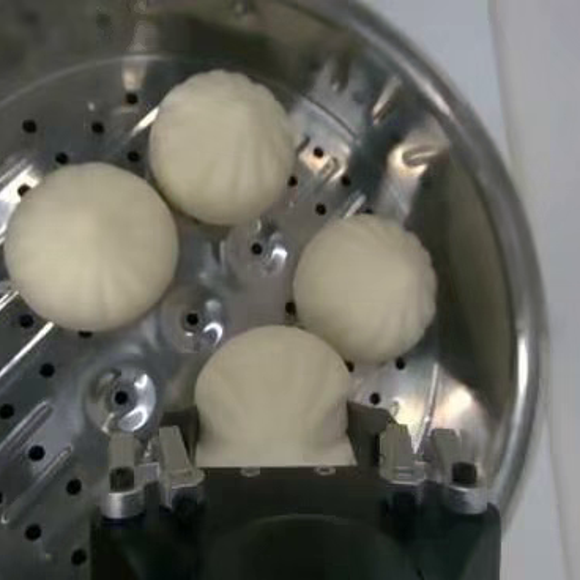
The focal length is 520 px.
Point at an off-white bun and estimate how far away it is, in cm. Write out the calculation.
Pixel: (92, 234)
Edges: (31, 307), (151, 188)
Size in pixels = √((151 − 31)² + (307 − 188)²) = 169 px
True size ≈ 7.3 cm
Distance = focal length × true size / size in pixels = 520 × 7.3 / 169 = 22.5 cm
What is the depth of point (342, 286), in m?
0.238
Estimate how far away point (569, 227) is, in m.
0.477
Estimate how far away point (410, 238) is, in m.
0.253
